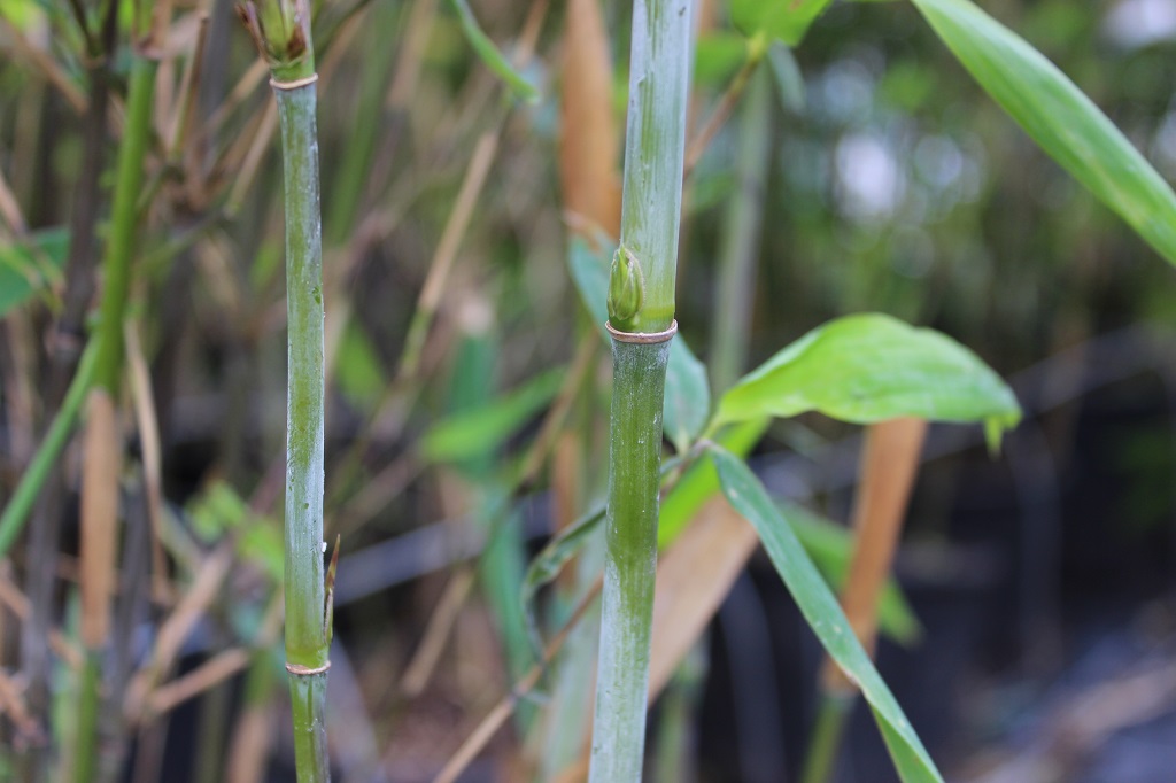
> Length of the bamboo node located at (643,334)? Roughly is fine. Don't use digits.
Twelve millimetres
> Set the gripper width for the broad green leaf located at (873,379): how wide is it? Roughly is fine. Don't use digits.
Twenty-five millimetres
